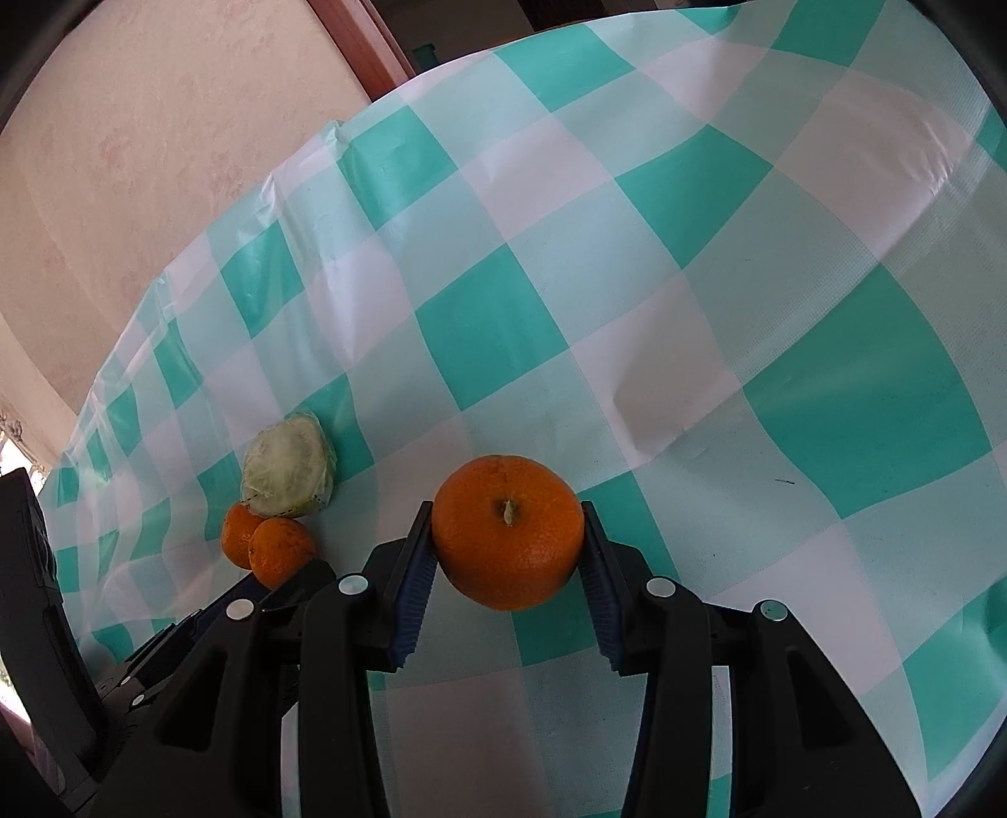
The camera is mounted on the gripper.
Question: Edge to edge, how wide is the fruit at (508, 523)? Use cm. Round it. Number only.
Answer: 4

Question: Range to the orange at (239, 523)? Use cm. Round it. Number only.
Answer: 17

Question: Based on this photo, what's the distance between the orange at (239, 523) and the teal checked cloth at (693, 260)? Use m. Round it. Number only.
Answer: 0.25

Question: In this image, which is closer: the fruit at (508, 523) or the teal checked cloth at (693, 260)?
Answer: fruit

